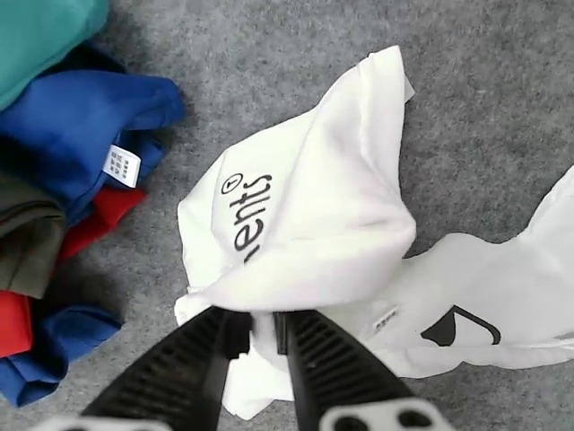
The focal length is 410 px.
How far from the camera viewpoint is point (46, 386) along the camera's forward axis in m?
0.184

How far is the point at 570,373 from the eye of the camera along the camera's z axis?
22.7 centimetres

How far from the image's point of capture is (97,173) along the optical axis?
0.168m

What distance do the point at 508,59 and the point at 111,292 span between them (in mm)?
234

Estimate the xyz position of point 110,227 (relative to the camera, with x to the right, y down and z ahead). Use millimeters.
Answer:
(-80, 8, 196)

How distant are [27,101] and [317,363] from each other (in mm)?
146

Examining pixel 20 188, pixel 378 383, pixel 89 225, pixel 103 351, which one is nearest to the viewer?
pixel 378 383

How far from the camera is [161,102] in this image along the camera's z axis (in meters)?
0.176

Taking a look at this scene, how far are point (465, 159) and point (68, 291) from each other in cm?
21.9

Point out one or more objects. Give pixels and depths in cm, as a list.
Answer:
- dark olive shirt (27, 242): 15.7 cm
- blue shirt (81, 118): 16.2 cm
- teal shirt (36, 27): 15.2 cm
- red shirt (99, 220): 19.5 cm

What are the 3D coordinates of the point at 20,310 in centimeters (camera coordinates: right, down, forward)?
(-10.1, 3.9, 16.1)

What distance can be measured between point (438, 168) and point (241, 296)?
0.139m

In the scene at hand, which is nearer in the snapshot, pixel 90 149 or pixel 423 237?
pixel 90 149

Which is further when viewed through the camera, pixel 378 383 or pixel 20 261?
pixel 20 261

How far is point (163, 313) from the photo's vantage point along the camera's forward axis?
22.3 centimetres

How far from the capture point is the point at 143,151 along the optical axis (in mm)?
184

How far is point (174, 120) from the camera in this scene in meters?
0.187

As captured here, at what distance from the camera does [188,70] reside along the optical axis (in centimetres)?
19.6
